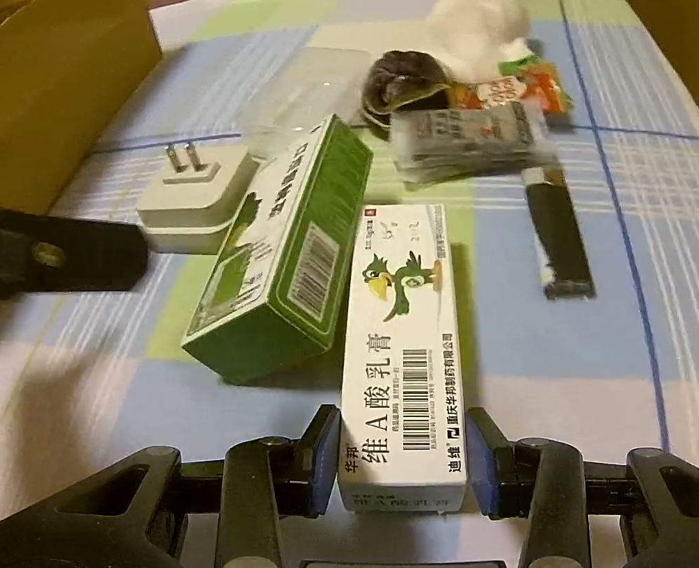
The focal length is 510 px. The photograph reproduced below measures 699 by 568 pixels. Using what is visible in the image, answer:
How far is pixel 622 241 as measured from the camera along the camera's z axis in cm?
22.8

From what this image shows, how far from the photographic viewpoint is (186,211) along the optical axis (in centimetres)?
25.5

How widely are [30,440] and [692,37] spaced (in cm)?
89.8

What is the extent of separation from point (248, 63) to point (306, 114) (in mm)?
121

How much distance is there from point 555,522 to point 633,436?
0.128 m

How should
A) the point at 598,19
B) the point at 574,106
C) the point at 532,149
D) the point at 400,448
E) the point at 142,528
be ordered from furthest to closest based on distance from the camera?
the point at 598,19
the point at 574,106
the point at 532,149
the point at 400,448
the point at 142,528

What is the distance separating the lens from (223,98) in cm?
38.0

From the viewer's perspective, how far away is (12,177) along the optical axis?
287mm

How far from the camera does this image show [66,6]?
1.020ft

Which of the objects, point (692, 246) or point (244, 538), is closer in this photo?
point (244, 538)

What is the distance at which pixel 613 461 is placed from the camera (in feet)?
0.531

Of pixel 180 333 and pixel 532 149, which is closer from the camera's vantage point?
pixel 180 333

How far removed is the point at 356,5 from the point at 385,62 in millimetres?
216

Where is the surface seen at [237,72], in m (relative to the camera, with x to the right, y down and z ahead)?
(-0.097, -0.177, 0.406)

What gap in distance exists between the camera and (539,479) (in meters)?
0.079

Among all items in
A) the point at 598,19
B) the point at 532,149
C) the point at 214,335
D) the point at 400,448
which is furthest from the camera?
the point at 598,19

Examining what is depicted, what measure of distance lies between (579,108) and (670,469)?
28.7 centimetres

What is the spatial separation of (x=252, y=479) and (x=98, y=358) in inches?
7.38

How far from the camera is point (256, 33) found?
45.6cm

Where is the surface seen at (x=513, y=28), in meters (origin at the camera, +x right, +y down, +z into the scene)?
(0.110, -0.178, 0.316)

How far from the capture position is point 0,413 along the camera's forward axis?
0.725 feet

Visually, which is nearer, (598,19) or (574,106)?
(574,106)

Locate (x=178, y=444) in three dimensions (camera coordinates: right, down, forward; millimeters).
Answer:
(-71, 65, 198)
